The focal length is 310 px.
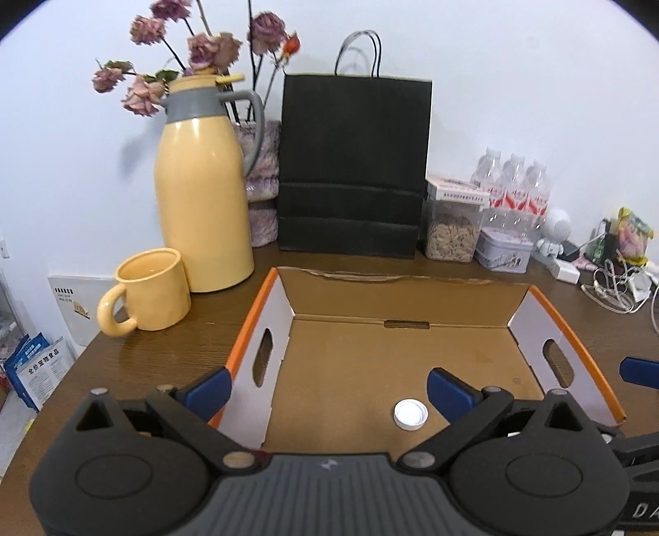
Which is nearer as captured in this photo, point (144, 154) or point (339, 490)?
point (339, 490)

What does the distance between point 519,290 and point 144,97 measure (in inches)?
23.31

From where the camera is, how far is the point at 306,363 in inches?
12.31

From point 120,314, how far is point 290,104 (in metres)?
0.42

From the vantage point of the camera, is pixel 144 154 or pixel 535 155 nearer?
pixel 535 155

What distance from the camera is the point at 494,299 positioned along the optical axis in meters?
0.35

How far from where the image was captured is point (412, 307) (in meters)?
0.36

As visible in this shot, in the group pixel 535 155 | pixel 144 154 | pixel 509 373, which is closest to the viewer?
pixel 509 373

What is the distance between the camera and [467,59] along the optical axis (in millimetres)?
428

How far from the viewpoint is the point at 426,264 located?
534 mm

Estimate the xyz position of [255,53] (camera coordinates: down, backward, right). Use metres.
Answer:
(-0.359, -0.334, -0.109)

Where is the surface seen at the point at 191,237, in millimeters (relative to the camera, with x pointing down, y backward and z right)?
(-82, -379, -188)

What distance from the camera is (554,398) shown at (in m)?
0.08

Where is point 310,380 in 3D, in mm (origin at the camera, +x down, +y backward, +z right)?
(81, -293, -19)

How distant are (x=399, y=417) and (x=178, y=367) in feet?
0.76

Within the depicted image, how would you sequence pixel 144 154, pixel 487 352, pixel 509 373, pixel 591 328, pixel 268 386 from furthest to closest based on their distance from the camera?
pixel 144 154 → pixel 591 328 → pixel 487 352 → pixel 509 373 → pixel 268 386

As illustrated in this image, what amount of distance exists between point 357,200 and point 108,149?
2.138 ft

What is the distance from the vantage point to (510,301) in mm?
346

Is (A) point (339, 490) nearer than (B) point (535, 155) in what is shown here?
Yes

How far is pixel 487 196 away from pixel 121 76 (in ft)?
2.26

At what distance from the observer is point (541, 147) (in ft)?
1.64

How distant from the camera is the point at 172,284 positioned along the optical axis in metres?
0.34

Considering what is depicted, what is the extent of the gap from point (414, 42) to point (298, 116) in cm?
29.4
